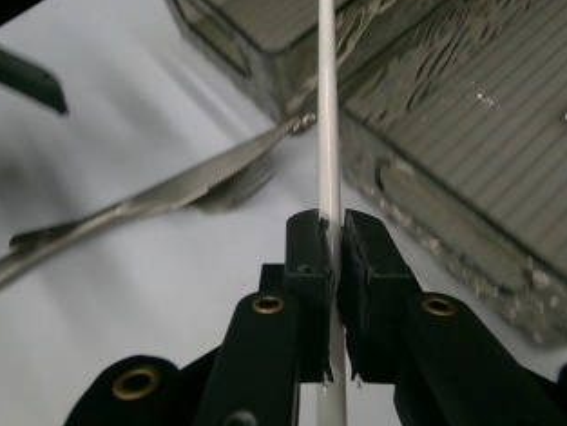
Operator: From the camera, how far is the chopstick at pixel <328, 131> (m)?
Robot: approximately 0.099 m
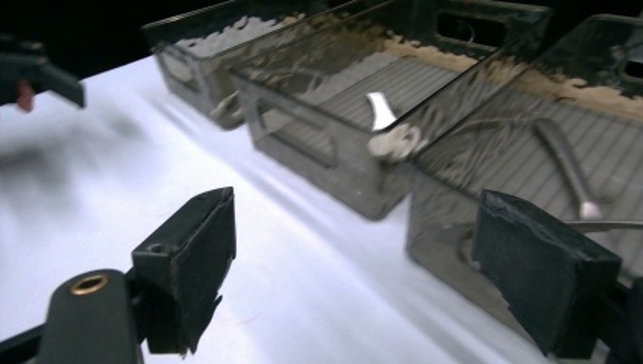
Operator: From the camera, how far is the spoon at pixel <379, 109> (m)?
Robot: approximately 0.311 m
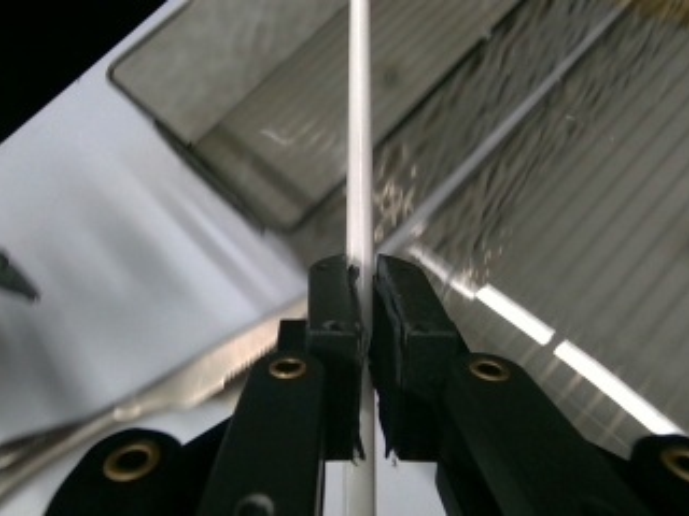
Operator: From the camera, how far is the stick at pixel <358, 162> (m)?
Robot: approximately 0.116 m
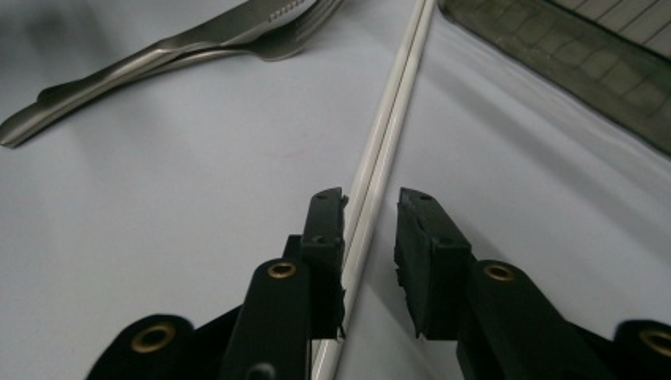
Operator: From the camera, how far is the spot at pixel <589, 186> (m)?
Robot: approximately 0.122 m
